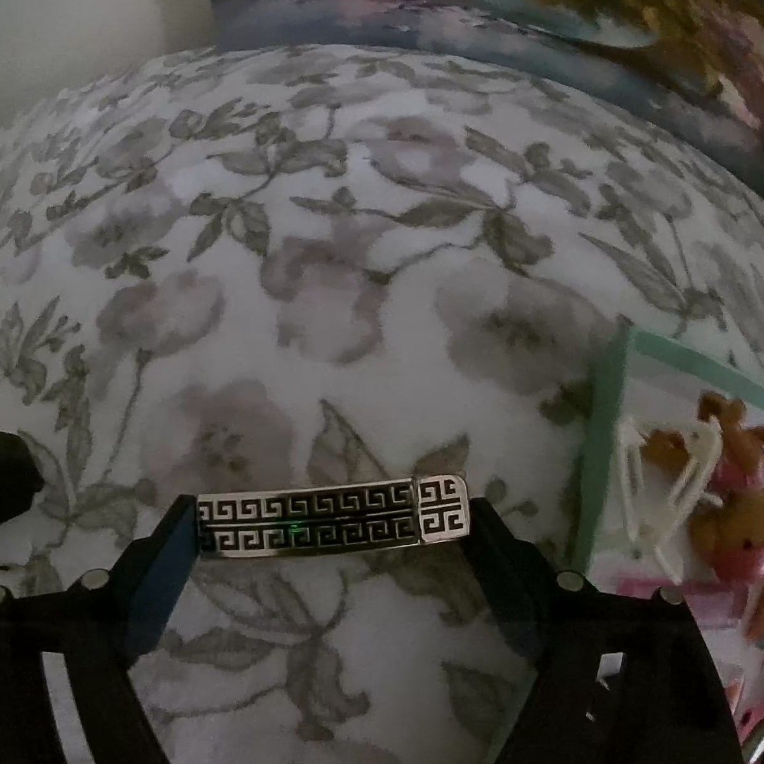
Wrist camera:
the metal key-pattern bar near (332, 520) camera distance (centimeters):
10.5
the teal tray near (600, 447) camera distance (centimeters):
10.0
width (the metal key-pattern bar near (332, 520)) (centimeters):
1.9
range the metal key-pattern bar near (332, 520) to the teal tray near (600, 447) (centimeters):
8.6
